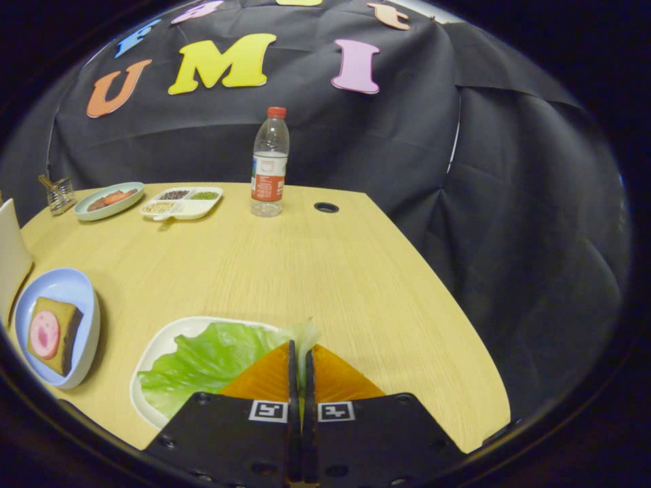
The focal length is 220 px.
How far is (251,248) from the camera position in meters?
0.313

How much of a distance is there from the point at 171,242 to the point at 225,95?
602 millimetres

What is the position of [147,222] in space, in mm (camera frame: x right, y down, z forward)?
(-350, -52, 323)

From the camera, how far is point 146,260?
23.2 centimetres

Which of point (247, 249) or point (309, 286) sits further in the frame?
point (247, 249)

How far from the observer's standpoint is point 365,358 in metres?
0.173

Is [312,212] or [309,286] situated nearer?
[309,286]

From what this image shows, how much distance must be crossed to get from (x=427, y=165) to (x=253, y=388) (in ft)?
2.895

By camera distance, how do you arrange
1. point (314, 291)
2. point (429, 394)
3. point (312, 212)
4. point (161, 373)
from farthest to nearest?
point (312, 212) > point (314, 291) > point (429, 394) > point (161, 373)

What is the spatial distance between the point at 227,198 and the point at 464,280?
2.596 ft

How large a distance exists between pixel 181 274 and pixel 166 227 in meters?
0.163

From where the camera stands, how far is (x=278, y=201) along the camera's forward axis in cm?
42.1

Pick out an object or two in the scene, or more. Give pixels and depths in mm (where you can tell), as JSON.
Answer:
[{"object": "green lettuce leaf", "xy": [203, 363]}, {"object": "water bottle", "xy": [269, 166]}, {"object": "wooden table", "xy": [311, 271], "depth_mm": 290}, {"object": "white tray", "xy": [159, 348], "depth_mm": 129}, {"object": "light blue plate", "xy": [74, 288]}, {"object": "small glass holder", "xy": [60, 194]}]

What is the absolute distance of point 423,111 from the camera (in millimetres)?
604

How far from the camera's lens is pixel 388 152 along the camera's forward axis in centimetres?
71.4

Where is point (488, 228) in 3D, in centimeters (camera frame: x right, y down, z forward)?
(52.7, -6.0, 55.4)

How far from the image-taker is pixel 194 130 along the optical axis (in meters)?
0.530

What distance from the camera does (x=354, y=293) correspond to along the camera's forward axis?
261 mm
